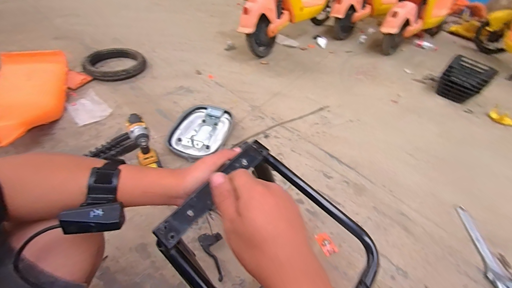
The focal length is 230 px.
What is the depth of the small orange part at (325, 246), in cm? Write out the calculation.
Edges: (319, 233), (333, 254)
Actual size ≈ 8.9 cm
Size in pixels = sqrt((333 - 319)^2 + (254 - 233)^2) = 25 px
Depth = focal length * actual size / size in pixels = 230 * 8.9 / 25 = 81.9 cm
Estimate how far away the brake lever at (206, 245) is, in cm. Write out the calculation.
Edges: (199, 235), (222, 279)
Actual size ≈ 17.0 cm
Size in pixels = sqrt((222 - 199)^2 + (279 - 235)^2) = 50 px
Depth = focal length * actual size / size in pixels = 230 * 17.0 / 50 = 78.2 cm
